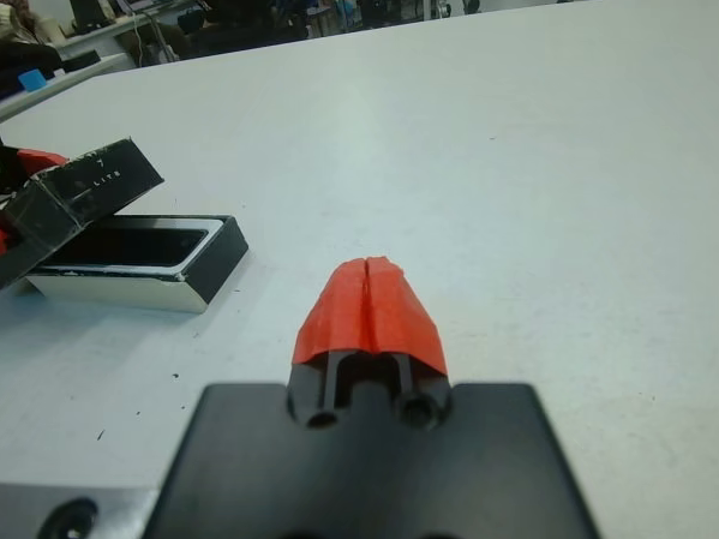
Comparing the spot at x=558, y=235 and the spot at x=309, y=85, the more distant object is the spot at x=309, y=85.
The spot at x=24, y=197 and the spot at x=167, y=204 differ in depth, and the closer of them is the spot at x=24, y=197.
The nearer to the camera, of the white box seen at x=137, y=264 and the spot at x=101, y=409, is the spot at x=101, y=409.
